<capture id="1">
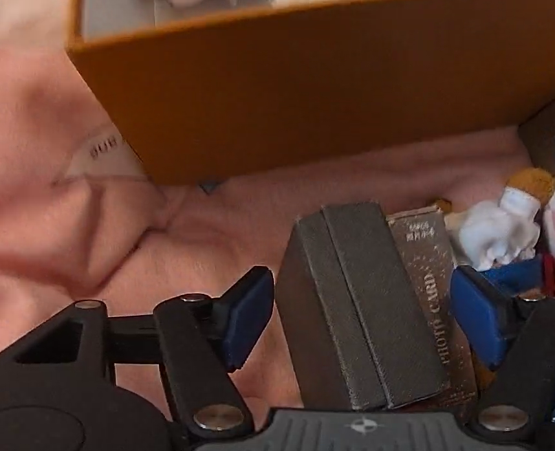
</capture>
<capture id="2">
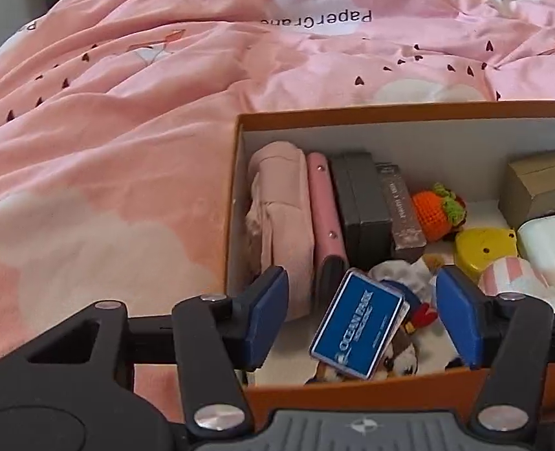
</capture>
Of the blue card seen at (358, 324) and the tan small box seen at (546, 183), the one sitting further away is the tan small box.
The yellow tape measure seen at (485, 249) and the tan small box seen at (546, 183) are 7.8 centimeters apart.
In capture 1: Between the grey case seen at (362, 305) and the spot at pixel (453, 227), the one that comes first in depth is the grey case seen at (362, 305).
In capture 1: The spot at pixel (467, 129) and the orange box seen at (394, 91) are 7.2 centimeters apart.
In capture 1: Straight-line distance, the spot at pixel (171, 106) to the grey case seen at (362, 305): 9.0 centimeters.
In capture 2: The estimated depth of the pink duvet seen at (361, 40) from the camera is 59.7 centimeters.
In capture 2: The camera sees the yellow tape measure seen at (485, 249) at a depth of 37.2 centimeters.
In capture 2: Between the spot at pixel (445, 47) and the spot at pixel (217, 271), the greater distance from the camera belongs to the spot at pixel (445, 47).
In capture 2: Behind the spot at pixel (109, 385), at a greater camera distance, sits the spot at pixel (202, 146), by 34.4 centimeters.
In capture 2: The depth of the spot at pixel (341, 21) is 70.4 centimeters.
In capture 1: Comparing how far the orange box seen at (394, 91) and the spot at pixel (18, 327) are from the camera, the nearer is the spot at pixel (18, 327).
